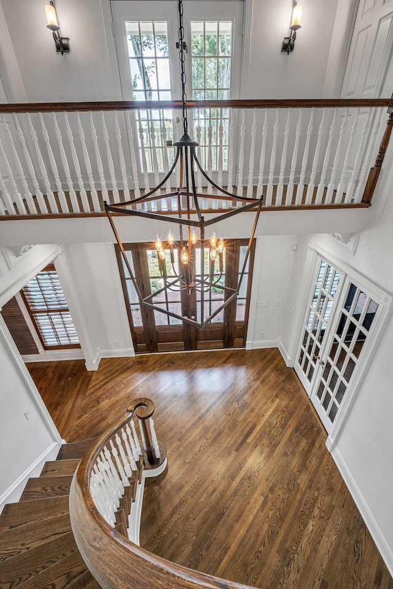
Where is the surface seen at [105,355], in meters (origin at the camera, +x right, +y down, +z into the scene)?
(-1.62, 1.09, 4.77)

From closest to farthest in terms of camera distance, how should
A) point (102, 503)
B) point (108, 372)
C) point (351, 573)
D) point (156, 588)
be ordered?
point (156, 588)
point (102, 503)
point (351, 573)
point (108, 372)

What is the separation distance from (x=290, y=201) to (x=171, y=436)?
3124 millimetres

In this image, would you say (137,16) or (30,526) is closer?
(30,526)

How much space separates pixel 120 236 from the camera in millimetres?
2572

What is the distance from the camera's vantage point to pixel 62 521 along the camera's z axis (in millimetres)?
2018

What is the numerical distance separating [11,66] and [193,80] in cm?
204

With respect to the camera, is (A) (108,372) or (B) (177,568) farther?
(A) (108,372)

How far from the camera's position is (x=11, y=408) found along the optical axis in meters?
2.61

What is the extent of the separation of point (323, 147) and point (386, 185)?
4.92 feet

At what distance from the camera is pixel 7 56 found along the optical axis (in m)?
2.89

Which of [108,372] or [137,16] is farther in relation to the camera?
[108,372]

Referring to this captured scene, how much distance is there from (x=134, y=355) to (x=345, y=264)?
11.8 feet

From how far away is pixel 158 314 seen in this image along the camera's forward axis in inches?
181

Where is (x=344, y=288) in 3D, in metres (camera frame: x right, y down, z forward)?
(1.64, -0.07, 2.97)

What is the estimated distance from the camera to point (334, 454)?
315cm

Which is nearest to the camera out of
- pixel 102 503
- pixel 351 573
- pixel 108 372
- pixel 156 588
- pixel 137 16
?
pixel 156 588

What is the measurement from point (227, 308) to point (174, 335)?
107cm

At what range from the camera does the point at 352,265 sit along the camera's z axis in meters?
2.79

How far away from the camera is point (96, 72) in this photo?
313 cm

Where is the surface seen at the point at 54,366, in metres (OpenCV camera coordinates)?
(-2.50, 1.27, 4.72)

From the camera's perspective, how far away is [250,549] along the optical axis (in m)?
2.48

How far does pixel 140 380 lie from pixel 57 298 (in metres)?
1.92
